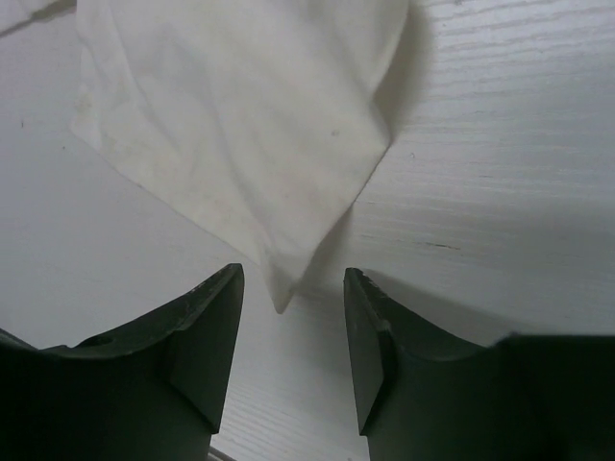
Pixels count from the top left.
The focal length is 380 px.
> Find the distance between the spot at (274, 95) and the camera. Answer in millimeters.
161
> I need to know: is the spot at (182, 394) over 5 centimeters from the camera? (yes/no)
Yes.
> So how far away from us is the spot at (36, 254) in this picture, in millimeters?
312
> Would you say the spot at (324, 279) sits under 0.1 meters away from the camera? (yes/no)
No.
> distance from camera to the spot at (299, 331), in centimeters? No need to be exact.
18
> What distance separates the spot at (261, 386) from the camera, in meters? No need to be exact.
0.20
